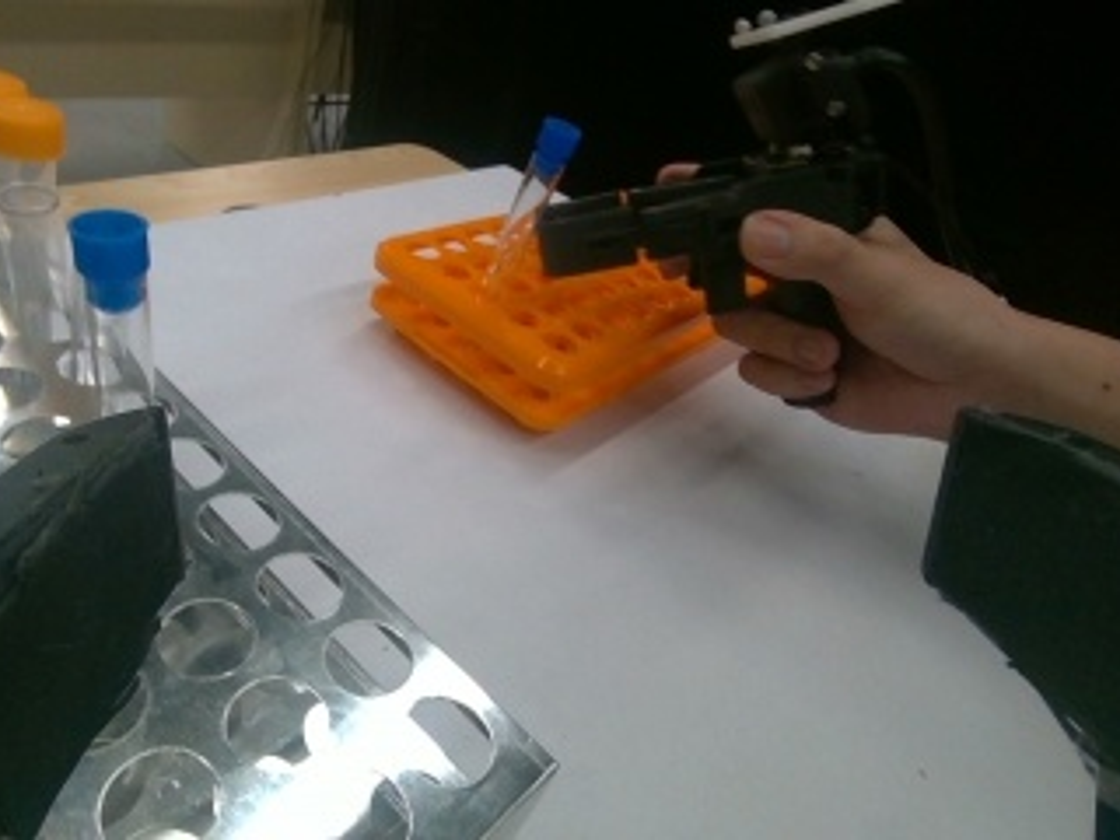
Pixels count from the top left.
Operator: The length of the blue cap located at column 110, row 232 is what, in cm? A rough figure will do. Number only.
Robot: 2
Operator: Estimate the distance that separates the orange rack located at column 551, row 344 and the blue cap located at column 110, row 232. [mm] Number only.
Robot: 212
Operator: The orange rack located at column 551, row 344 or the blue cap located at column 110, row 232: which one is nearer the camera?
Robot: blue cap
